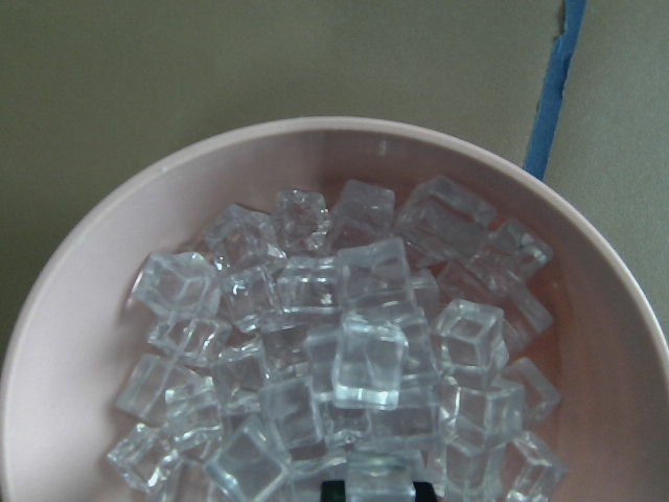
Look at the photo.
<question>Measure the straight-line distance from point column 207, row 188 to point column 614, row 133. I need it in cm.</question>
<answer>18.6 cm</answer>
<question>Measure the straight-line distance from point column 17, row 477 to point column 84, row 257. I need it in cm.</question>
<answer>7.1 cm</answer>
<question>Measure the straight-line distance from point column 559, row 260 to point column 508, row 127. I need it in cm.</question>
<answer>9.4 cm</answer>
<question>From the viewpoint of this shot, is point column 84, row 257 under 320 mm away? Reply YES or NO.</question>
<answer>YES</answer>
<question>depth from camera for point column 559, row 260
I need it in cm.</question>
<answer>15.3 cm</answer>
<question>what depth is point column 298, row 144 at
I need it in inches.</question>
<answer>5.5 in</answer>
